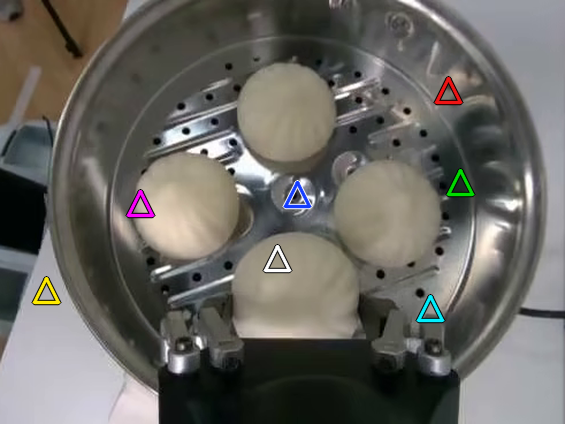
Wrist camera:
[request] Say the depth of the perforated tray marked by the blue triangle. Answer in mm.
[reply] roughly 299 mm
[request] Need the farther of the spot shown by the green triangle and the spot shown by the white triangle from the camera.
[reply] the spot shown by the green triangle
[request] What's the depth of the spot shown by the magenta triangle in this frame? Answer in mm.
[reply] roughly 253 mm
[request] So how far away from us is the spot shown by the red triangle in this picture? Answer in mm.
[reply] roughly 285 mm
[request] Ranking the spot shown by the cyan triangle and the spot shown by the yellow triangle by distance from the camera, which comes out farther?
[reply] the spot shown by the yellow triangle
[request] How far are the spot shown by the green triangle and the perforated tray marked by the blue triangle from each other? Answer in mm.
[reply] roughly 126 mm
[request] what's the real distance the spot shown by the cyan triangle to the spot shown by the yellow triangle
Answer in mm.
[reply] roughly 401 mm
